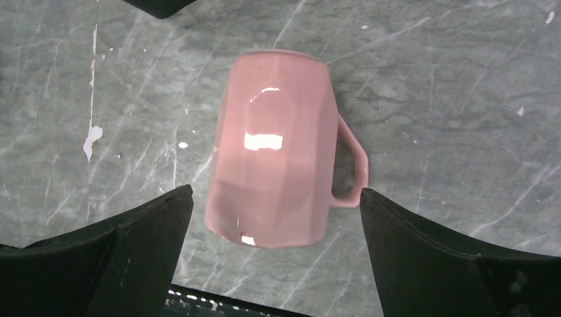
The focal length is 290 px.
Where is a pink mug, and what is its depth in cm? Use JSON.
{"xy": [269, 198], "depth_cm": 15.7}
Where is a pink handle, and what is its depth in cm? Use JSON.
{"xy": [349, 201], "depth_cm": 22.8}
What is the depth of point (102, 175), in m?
0.254
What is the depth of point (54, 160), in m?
0.256
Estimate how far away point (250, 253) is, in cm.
25.6
